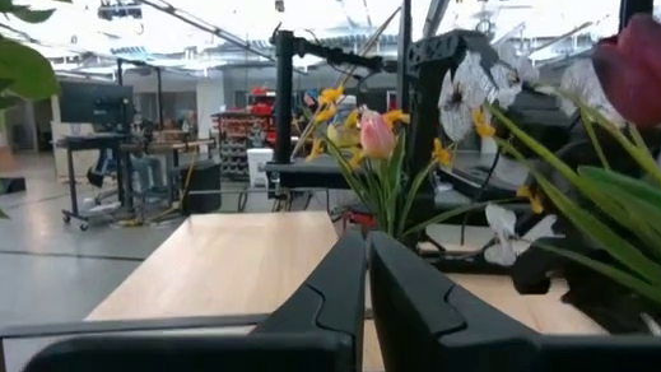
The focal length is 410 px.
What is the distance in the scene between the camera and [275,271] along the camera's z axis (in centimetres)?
37.0

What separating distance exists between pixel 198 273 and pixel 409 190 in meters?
0.428

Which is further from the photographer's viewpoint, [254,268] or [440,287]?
[254,268]

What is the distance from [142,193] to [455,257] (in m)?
3.938

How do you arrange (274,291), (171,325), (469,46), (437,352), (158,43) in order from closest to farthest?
1. (437,352)
2. (171,325)
3. (274,291)
4. (469,46)
5. (158,43)

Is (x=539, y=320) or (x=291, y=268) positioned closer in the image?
(x=291, y=268)

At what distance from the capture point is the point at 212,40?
177.48 inches

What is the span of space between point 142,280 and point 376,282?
0.314 m

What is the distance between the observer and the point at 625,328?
0.318m

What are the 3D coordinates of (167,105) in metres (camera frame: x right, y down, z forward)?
(-1.791, -0.888, 4.494)

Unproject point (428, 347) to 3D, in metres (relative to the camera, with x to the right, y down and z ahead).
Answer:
(0.014, 0.024, 0.061)

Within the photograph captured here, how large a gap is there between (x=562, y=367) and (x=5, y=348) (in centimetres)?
25.3

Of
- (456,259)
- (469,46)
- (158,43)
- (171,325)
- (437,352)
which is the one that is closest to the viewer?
(437,352)

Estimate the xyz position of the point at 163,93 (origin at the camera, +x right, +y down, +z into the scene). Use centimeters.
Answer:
(-183.4, -101.5, 449.2)

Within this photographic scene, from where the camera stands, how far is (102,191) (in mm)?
4028

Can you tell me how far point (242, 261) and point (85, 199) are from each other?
14.038 ft

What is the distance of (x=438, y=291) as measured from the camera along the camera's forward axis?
0.072 metres

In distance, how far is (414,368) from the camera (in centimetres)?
6.9

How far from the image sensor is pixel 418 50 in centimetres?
65.0

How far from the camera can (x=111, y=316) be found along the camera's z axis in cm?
27.8

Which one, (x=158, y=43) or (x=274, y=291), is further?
(x=158, y=43)

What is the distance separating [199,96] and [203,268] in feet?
14.698

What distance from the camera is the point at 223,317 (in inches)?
8.70
